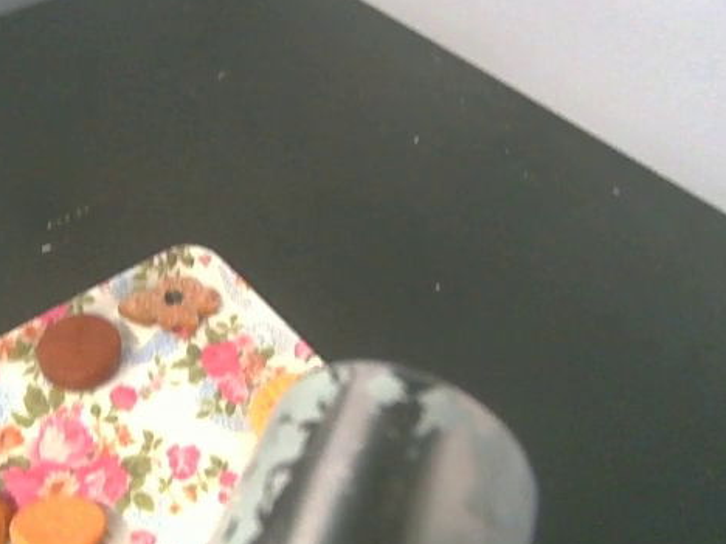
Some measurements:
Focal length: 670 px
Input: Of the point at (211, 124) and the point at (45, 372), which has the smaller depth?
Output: The point at (45, 372) is in front.
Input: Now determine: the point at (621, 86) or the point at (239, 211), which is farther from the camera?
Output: The point at (621, 86) is the more distant one.
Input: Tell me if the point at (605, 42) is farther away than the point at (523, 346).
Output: Yes.
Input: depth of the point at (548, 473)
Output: Maybe 0.364 meters.
